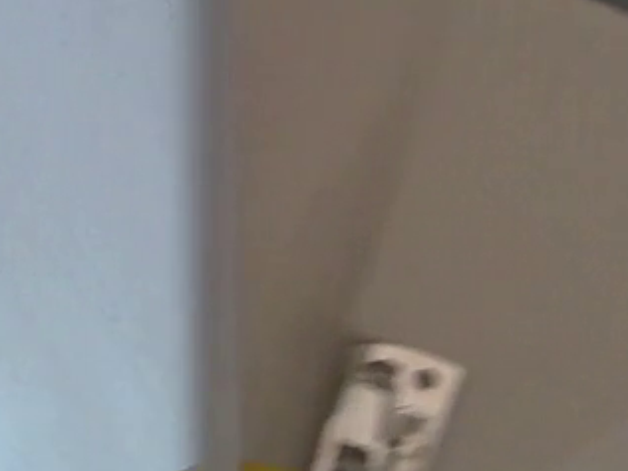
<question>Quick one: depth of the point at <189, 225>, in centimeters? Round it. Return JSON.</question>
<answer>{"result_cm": 20}</answer>
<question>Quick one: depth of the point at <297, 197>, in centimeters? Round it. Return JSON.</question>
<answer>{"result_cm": 21}</answer>
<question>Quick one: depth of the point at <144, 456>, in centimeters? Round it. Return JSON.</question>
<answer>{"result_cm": 21}</answer>
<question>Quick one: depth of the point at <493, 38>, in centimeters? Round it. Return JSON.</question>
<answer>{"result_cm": 21}</answer>
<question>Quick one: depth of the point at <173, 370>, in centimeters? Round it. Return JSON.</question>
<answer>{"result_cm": 21}</answer>
